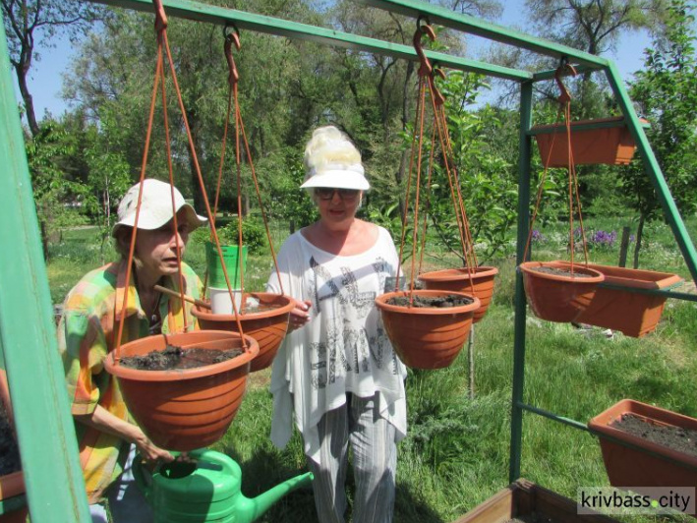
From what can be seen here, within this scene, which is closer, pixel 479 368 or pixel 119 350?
pixel 119 350

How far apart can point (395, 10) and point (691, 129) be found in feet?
16.3

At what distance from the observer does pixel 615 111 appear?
709cm

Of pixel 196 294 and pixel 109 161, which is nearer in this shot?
pixel 196 294

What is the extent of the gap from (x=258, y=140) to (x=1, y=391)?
20.0 meters

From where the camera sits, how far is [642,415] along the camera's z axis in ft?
7.25

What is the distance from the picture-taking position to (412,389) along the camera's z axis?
333cm

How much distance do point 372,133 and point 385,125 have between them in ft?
3.02

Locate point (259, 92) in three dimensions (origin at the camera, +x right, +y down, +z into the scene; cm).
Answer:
(-271, -510, 1536)

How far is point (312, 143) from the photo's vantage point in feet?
6.46

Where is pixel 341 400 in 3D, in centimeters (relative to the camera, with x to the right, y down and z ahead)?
(-3, 53, 195)

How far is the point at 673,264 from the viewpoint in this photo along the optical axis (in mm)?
8428

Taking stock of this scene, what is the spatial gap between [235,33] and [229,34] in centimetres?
2

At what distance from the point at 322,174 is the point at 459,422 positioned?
1.89 metres

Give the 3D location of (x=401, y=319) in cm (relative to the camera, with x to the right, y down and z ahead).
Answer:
(15, 16, 142)

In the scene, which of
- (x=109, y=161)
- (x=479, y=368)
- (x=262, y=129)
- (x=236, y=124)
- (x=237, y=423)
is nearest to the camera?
(x=236, y=124)

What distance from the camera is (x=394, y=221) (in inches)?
157

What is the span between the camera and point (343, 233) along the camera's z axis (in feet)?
6.71

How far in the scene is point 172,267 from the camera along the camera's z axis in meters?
1.49

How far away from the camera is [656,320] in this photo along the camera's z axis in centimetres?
213

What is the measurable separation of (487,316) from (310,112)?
1854cm

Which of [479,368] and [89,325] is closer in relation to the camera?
[89,325]

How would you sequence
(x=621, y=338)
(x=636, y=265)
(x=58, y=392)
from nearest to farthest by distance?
(x=58, y=392) < (x=621, y=338) < (x=636, y=265)
